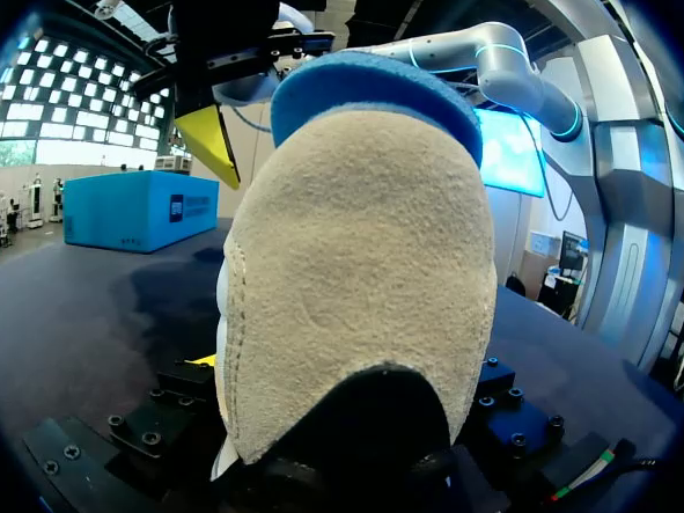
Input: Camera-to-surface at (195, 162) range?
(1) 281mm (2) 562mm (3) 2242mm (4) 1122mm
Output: (3)
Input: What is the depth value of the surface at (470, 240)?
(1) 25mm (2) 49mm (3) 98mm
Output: (2)
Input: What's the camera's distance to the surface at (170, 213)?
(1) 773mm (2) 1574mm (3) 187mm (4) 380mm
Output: (4)
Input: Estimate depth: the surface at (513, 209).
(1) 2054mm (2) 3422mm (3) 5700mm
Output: (1)
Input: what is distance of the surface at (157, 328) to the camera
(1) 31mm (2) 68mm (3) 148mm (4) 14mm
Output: (3)
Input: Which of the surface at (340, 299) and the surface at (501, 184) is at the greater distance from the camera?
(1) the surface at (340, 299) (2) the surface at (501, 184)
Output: (2)
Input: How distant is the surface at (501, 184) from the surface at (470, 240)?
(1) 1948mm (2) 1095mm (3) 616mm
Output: (1)
